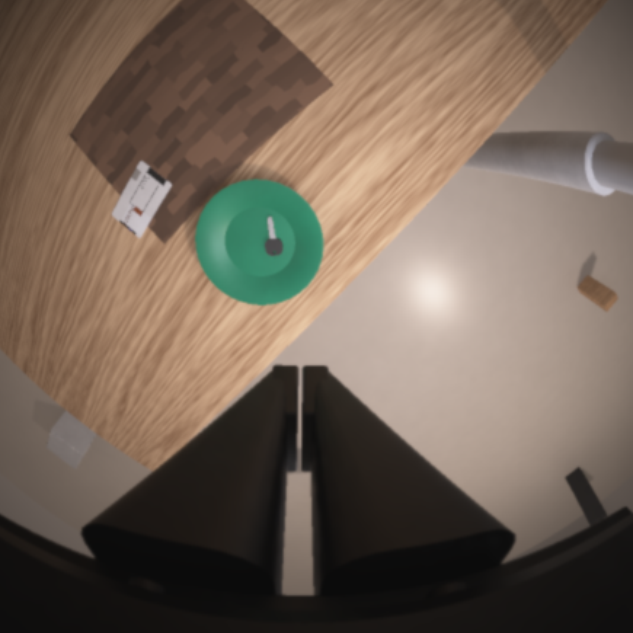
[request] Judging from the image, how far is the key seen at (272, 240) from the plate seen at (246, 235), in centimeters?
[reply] 3.2 centimeters.
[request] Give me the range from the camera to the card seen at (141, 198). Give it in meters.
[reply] 0.346 meters.
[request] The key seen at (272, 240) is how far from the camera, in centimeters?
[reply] 36.6 centimeters.
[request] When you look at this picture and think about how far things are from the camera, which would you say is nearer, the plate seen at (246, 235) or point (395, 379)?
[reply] The plate seen at (246, 235).
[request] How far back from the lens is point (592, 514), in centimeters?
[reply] 145.7 centimeters.
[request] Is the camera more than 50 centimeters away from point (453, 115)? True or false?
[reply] False.
